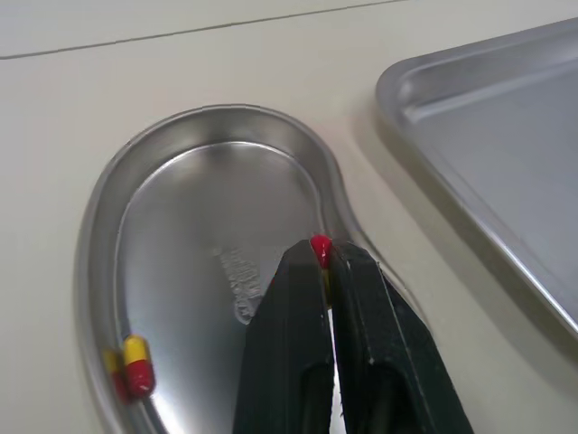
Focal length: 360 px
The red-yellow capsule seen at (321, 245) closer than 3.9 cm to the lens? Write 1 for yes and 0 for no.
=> 0
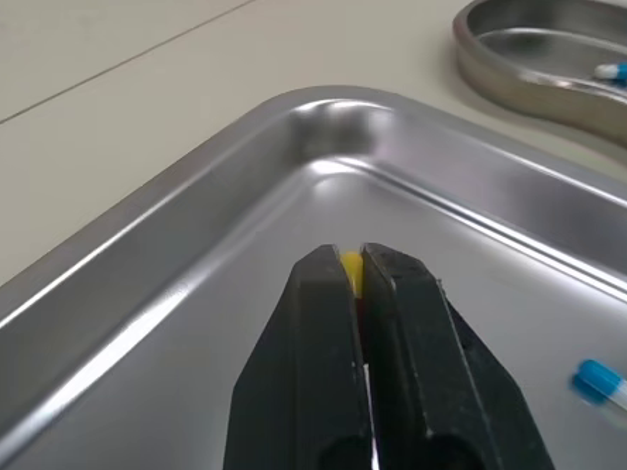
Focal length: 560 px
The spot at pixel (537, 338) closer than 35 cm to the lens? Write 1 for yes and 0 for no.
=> 1
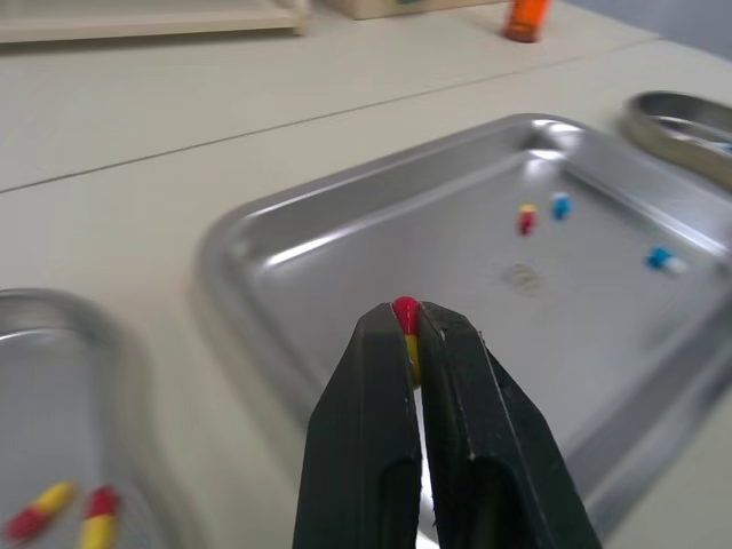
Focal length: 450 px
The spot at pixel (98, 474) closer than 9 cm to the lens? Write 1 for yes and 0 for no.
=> 0
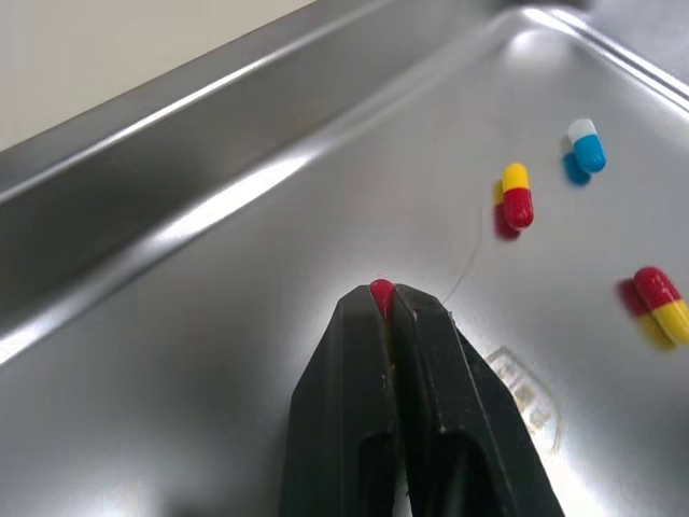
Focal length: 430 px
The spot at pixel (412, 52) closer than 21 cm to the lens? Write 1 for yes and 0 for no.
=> 1
